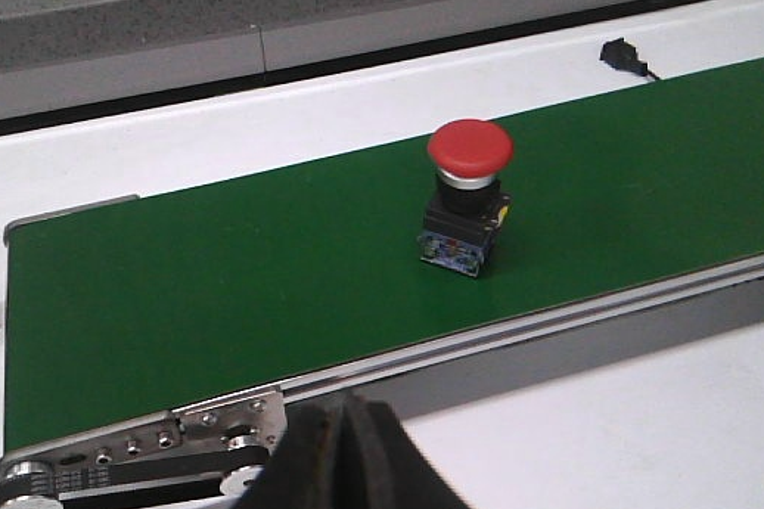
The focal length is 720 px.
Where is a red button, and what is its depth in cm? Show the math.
Position in the image: (469, 148)
Endpoints: (428, 149), (512, 149)
Span in the image = 512 - 428 = 84 px
True span: about 3.7 cm
Depth = focal length * true span / span in the image = 720 * 3.7 / 84 = 31.7 cm
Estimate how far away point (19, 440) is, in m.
0.331
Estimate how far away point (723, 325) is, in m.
0.432
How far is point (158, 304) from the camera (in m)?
0.379
